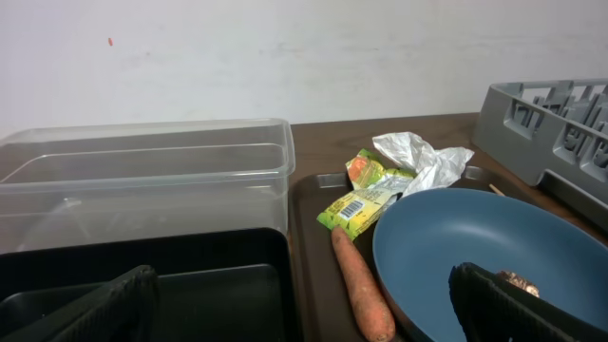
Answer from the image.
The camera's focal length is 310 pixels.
State whether the large dark blue dish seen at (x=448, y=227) appears left or right of the gripper. Reply in plain English.
Answer:
In the photo, the large dark blue dish is found to the right of the gripper.
Lateral shift needed to align the end effector with the carrot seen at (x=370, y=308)? Reply in plain English.
Answer:
The lateral offset of the carrot from the gripper fingertips is 2.0 inches right.
Let me know the depth of the carrot. Reply in plain English.
Answer:
The camera sees the carrot at a depth of 9.3 inches.
Up or down in my own frame, to aim at the carrot? Reply in plain English.
Answer:
To point straight at the carrot, the robot's hand shifts in its camera picture down.
How far forward, along the gripper's axis, is the large dark blue dish from the tips of the jaws? Reply in plain English.
Answer:
Counting only the direction the gripper points, the large dark blue dish is ahead of the jaw tips by 7.9 inches.
